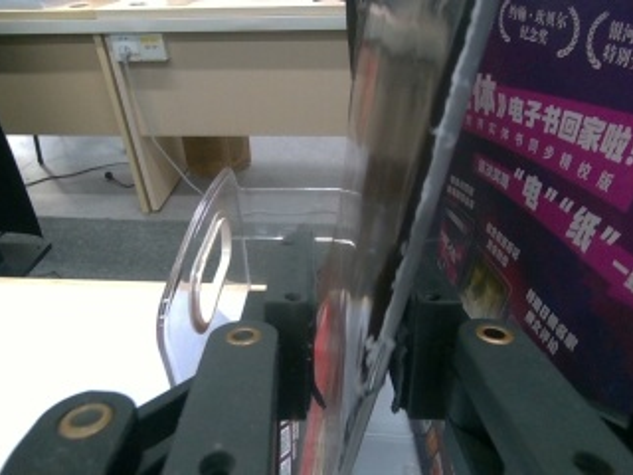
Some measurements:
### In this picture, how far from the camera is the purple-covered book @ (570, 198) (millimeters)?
136 millimeters

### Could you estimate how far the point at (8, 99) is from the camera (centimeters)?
148.4 centimeters

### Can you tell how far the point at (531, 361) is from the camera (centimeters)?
6.4 centimeters

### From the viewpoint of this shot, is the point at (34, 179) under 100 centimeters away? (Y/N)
N

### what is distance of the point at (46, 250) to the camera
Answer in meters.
1.500 meters

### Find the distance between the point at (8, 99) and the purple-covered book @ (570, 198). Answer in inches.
72.6 inches

